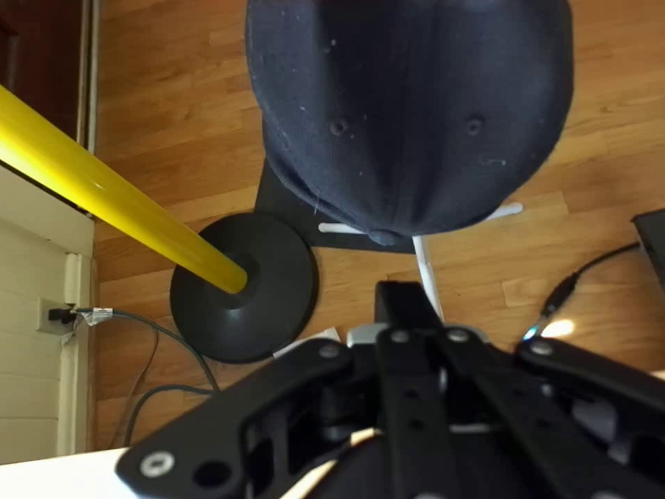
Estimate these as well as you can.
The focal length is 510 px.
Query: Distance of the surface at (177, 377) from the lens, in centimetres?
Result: 109.9 cm
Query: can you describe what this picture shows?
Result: a view looking down past a black gripper at a dark cap above a wooden floor, with a yellow pole on a round black base to the left and some black cables around.
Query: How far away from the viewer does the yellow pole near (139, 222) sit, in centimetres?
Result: 72.8 cm
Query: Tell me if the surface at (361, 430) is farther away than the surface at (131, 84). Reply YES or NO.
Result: NO
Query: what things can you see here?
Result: there's a dark cap, a yellow pole with a round black base, black cables, a wall outlet with a plug, a white stick-like thing, a wooden floor and a black gripper.
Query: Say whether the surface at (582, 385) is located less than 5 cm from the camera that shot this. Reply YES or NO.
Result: NO
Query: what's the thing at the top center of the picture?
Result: it's a dark navy baseball cap.
